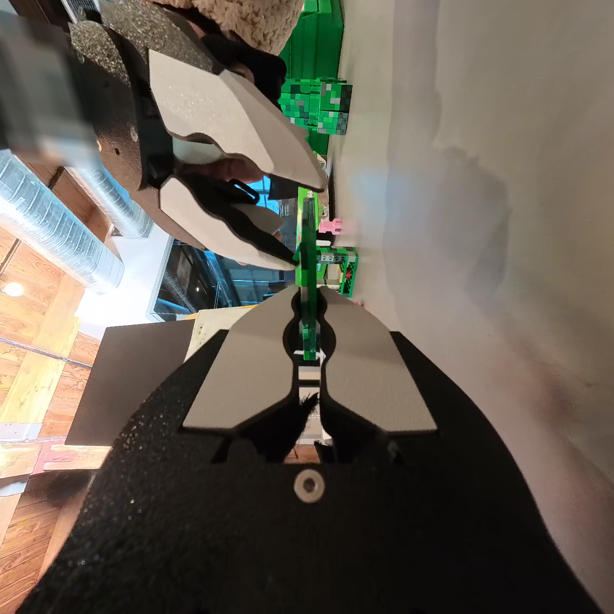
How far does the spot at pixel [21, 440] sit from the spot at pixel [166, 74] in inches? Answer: 134.8 inches
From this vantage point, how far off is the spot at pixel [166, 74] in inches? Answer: 4.2 inches
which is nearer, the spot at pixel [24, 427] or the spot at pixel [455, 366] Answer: The spot at pixel [455, 366]
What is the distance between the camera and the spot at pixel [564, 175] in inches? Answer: 3.2 inches
